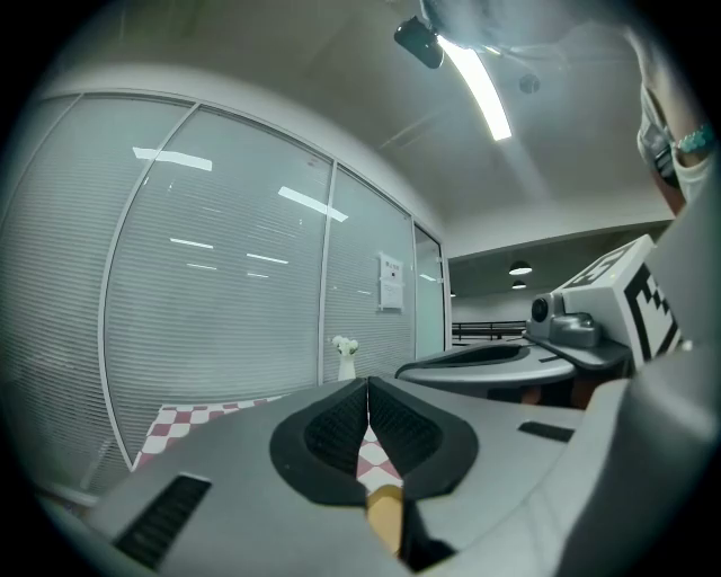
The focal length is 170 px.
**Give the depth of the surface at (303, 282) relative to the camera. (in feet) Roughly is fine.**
3

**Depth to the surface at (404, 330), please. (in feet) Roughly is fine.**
5

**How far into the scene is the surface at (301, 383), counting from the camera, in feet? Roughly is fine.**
3

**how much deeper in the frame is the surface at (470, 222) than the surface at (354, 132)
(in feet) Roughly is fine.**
3

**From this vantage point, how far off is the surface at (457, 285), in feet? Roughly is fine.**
19

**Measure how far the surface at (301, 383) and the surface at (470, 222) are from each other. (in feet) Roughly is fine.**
10

